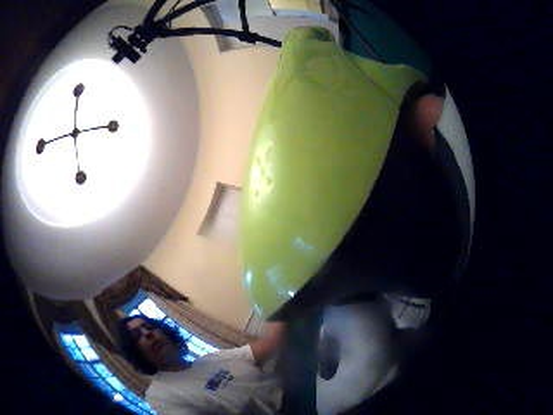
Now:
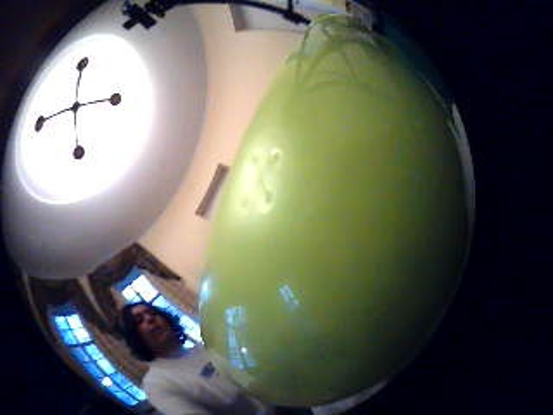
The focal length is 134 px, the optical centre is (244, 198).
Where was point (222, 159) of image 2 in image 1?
[220, 179]
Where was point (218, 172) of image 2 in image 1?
[218, 189]
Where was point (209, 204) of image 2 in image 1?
[211, 224]
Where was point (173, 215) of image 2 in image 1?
[176, 237]
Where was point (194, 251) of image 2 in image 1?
[199, 272]
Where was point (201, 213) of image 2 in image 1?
[203, 233]
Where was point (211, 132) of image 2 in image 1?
[207, 153]
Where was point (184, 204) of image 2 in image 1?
[185, 226]
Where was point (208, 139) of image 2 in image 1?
[204, 160]
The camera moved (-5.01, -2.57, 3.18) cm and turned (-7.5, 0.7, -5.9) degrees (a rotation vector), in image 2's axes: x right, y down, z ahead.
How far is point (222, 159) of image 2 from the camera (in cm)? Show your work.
Match in image 1: (220, 179)
Lens distortion: small
Corrected for the turn = (220, 179) rotated by (7.5, -0.7, 5.9) degrees = (221, 158)
Parallax in x = 221 - 222 = -1 px, too small to triangulate
Depth by eye ≈ 350.4 cm
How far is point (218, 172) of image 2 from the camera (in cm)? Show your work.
Match in image 1: (218, 189)
Lens distortion: small
Corrected for the turn = (218, 189) rotated by (7.5, -0.7, 5.9) degrees = (218, 168)
Parallax in y = 168 - 172 = -4 px, too small to triangulate
Depth by eye ≈ 350.8 cm
